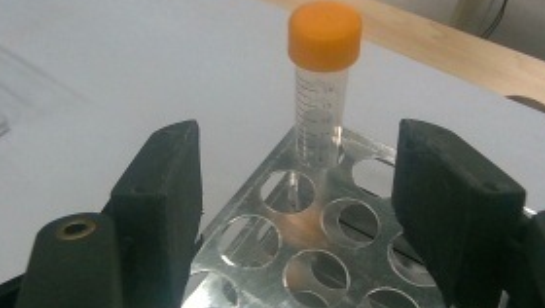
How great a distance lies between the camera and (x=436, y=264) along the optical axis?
8.8cm

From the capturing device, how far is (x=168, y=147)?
0.089 m

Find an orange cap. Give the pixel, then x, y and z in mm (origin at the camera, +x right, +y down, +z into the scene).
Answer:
[324, 36], at (14, -32, 116)

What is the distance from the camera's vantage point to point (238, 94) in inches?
11.34

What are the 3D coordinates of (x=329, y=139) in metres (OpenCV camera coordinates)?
(0.020, -0.005, 0.150)

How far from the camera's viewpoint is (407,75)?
0.311 metres

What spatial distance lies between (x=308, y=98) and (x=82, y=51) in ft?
0.777

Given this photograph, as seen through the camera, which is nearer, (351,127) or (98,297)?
(98,297)

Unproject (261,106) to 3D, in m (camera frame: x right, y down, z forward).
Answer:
(-0.007, -0.032, 0.281)

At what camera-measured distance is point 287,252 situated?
13.3cm

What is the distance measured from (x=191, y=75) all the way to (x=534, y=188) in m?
0.230

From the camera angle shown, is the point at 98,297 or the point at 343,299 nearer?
the point at 98,297

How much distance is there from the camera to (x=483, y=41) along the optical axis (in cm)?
38.5

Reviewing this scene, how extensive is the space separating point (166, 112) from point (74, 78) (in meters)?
0.074

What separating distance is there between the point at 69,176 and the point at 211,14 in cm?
18.3

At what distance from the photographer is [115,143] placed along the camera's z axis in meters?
0.254

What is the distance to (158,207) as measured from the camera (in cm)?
7.3

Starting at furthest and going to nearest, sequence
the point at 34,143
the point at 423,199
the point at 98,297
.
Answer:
the point at 34,143 → the point at 423,199 → the point at 98,297
